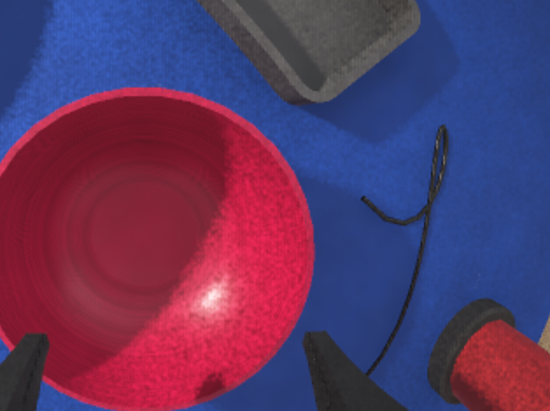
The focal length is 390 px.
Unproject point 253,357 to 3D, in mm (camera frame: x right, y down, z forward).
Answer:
(-8, 68, 165)

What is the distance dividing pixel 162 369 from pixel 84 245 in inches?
2.93

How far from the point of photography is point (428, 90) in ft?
0.756

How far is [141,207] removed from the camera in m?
0.184

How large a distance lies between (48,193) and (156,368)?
0.100 m

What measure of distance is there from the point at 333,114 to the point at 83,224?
0.146 m

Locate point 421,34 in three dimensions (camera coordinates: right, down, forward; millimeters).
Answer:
(98, -109, 223)

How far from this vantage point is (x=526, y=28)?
0.835 ft

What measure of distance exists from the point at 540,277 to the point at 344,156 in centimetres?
24.8

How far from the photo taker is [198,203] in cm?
19.2

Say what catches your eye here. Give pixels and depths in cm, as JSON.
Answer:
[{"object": "bowl", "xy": [144, 249], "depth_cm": 18.8}]

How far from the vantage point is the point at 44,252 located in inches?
6.28

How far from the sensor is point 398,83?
223mm

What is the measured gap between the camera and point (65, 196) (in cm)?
16.4

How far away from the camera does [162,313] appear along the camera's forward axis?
0.191 metres
